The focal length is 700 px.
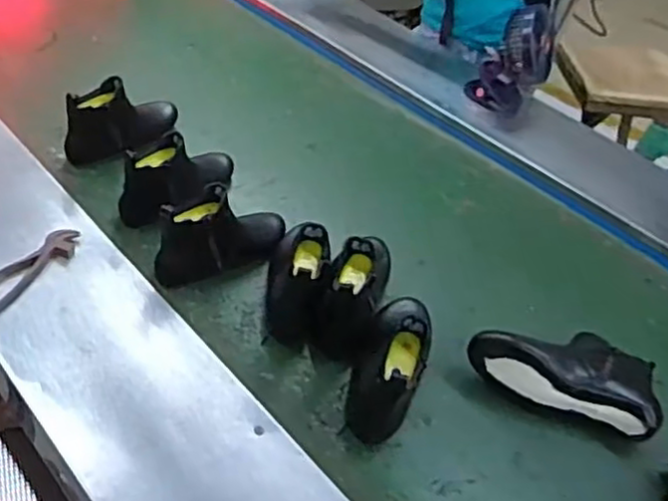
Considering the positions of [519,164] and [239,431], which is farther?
[519,164]

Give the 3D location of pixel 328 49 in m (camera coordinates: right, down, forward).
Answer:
(-0.024, -0.451, 1.605)

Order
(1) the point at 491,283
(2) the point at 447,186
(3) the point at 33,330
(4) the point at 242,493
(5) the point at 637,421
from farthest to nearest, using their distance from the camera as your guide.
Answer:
1. (2) the point at 447,186
2. (1) the point at 491,283
3. (5) the point at 637,421
4. (3) the point at 33,330
5. (4) the point at 242,493

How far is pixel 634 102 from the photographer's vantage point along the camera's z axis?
6.479 feet

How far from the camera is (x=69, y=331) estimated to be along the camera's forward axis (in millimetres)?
860

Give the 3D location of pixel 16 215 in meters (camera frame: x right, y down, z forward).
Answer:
(-0.480, -0.053, 0.990)

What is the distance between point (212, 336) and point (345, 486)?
0.27m

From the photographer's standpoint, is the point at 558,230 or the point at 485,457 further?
the point at 558,230

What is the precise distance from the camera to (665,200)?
1.46 meters

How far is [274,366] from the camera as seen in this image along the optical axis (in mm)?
938

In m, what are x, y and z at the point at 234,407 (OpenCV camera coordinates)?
(-0.122, 0.188, 0.835)

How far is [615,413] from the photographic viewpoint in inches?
37.62

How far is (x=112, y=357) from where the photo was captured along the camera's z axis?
850 mm

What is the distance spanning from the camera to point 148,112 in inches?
49.17

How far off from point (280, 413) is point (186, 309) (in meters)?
0.20

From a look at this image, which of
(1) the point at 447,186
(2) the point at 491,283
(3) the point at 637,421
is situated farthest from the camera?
(1) the point at 447,186

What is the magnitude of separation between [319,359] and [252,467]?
0.22 metres

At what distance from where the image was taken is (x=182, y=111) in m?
1.31

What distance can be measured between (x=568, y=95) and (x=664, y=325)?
1.00 m

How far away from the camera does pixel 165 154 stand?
102.8 centimetres

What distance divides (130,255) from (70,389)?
273 mm

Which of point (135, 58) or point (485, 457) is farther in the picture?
point (135, 58)

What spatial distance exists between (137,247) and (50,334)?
22.1cm
